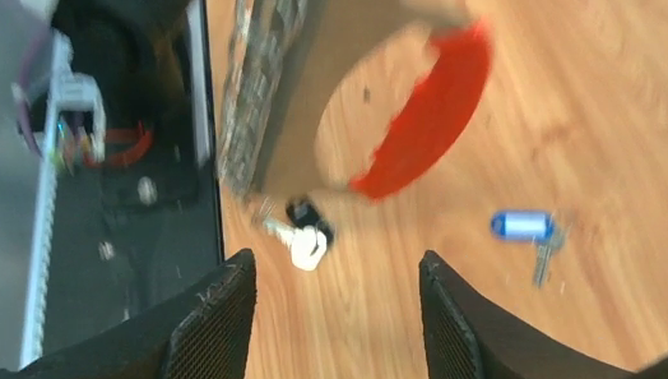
Operator: In terms of distance to the camera, which is greater: the spot at (255, 141) or the spot at (492, 199)? Tell me briefly.
Robot: The spot at (492, 199), by depth.
Operator: From this vantage point, how far off is the spot at (613, 290)? Answer in metres. Round it. Tell me briefly.
Robot: Close to 0.39 metres.
Operator: Answer this for the image: the spot at (598, 87) closer to the camera than the spot at (560, 237)? (yes/no)
Robot: no
Operator: Is the spot at (353, 244) at a shallower depth than the spot at (515, 340)? (yes/no)
Robot: no
Operator: Checking: how far is the spot at (560, 237) from the spot at (598, 87)? Answer in metres. Round it. Tell me briefly.
Robot: Just about 0.16 metres.
